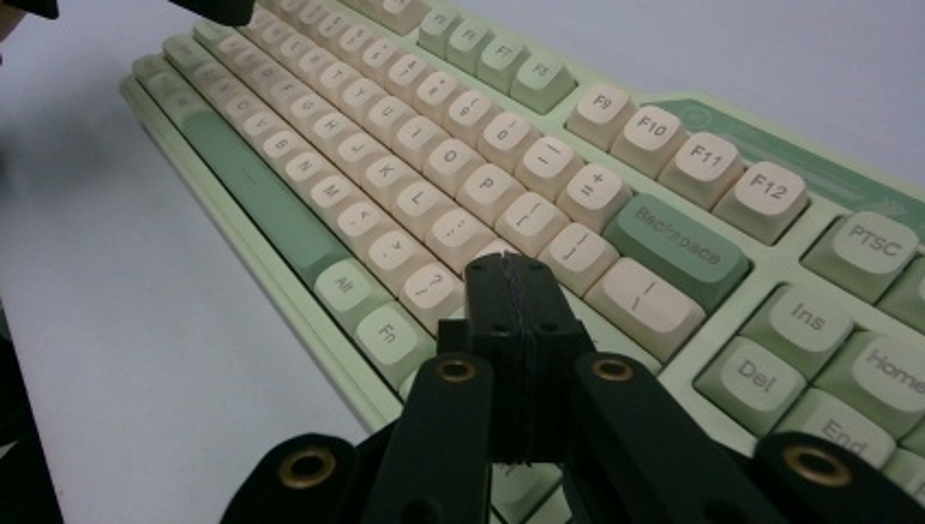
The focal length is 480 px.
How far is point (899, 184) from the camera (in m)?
0.132
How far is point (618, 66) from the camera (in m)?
0.220
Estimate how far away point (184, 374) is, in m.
0.175
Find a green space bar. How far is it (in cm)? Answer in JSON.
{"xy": [293, 230], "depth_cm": 16.6}
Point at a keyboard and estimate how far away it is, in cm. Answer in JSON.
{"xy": [389, 143], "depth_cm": 18.2}
